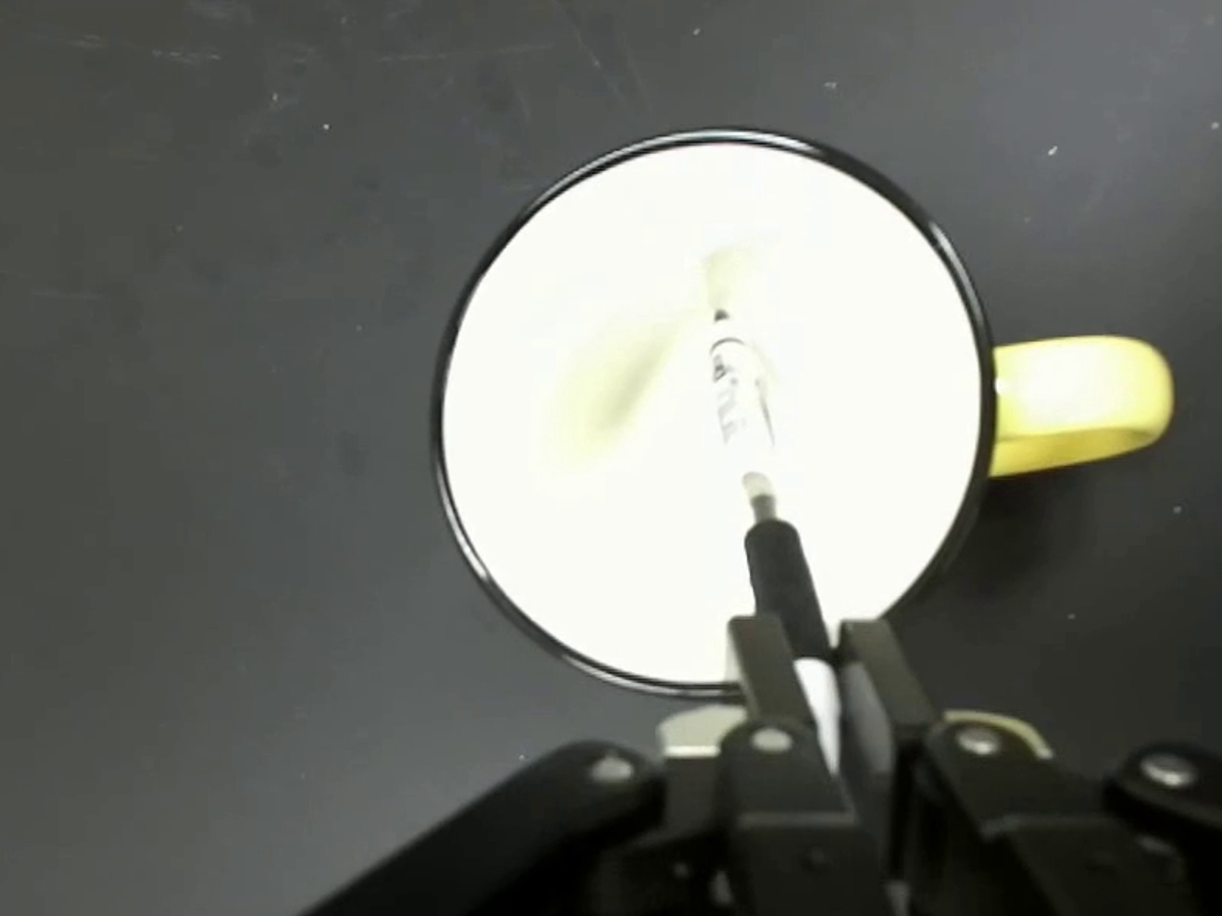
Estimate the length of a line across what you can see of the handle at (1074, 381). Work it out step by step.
Physical size ~ 2.1 cm
Opposite edges: (1068, 338), (1086, 461)
Size in pixels = sqrt((1086 - 1068)**2 + (461 - 338)**2) = 124 px
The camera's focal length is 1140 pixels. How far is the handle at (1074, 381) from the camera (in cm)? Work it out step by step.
Distance from the camera = focal length * physical size / size in pixels = 1140 * 2.1 / 124 = 19.3 cm
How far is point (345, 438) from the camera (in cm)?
30.6
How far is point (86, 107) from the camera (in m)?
0.33
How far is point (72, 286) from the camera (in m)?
0.33
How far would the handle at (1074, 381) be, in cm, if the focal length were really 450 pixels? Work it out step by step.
Distance from the camera = focal length * physical size / size in pixels = 450 * 2.1 / 124 = 7.6 cm
